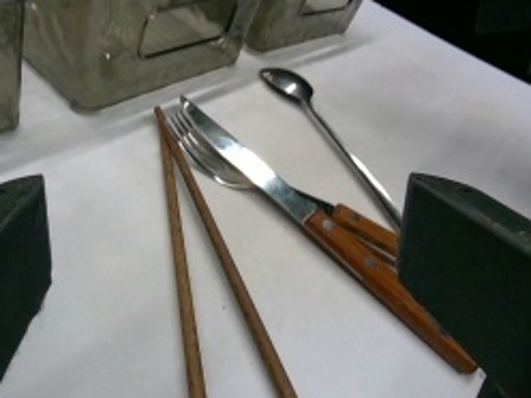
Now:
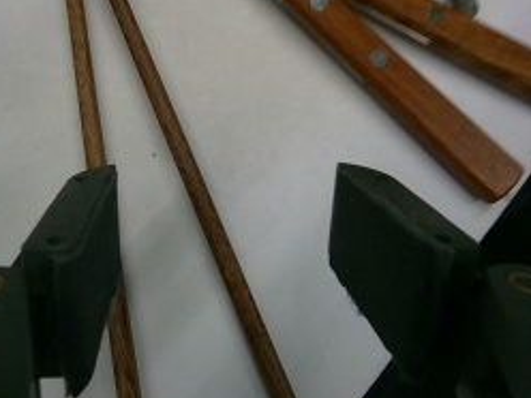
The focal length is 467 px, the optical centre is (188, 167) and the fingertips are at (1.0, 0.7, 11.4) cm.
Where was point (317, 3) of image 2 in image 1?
[327, 225]
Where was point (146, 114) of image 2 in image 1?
[219, 278]
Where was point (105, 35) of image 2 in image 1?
[192, 228]
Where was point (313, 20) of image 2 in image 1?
[324, 235]
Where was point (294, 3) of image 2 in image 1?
[312, 225]
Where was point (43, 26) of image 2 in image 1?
[152, 216]
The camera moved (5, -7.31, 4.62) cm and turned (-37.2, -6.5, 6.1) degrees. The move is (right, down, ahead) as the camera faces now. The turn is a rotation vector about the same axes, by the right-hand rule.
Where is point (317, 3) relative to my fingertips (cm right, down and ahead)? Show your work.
Match in image 1: (327, 225)
Lens distortion: small
Corrected for the turn = (327, 225) rotated by (37.2, 6.5, -6.1) degrees = (405, -133)
Parallax in y = -133 - 3 = -136 px
Pixels from centre = -133 - 167 = -300 px
Depth = (focal length * move down - pixels from centre * move ahead) / parallax = (467 * (-7.31) - (-300) * 4.62) / (-136) = (-3413.77 - (-1386)) / (-136) = -2027.77 / (-136) = 14.9 cm
Right of the camera = (x - centre x) * depth / focal length = (317 - 188) * 14.9 / 467 = 4.1 cm
Down from the camera = (y - centre y) * depth / focal length = (3 - 167) * 14.9 / 467 = -5.2 cm
Offset = (right, down, depth) - fingertips = (4.1, -5.2, 14.9) - (1.0, 0.7, 11.4) = (3.1, -5.9, 3.5) cm
Would the fingertips close on that exact spot? no
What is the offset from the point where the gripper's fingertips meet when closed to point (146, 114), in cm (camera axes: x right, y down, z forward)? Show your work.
Match in image 1: (219, 278)
Lens distortion: small
Corrected for the turn = (219, 278) rotated by (37.2, 6.5, -6.1) degrees = (274, -47)
Parallax in y = -47 - 114 = -161 px
Pixels from centre = -47 - 167 = -214 px
Depth = (focal length * move down - pixels from centre * move ahead) / parallax = (467 * (-7.31) - (-214) * 4.62) / (-161) = (-3413.77 - (-988.68)) / (-161) = -2425.09 / (-161) = 15.1 cm
Right of the camera = (x - centre x) * depth / focal length = (146 - 188) * 15.1 / 467 = -1.4 cm
Down from the camera = (y - centre y) * depth / focal length = (114 - 167) * 15.1 / 467 = -1.7 cm
Offset = (right, down, depth) - fingertips = (-1.4, -1.7, 15.1) - (1.0, 0.7, 11.4) = (-2.4, -2.4, 3.7) cm
Would the fingertips close on that exact spot? no
